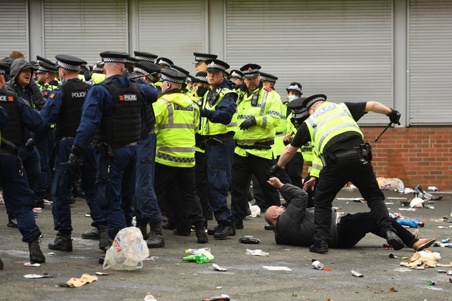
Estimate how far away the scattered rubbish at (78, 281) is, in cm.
1113.1
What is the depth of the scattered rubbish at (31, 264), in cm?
1218.1
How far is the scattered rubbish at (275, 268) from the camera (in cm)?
1265.1
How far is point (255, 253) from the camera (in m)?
13.98
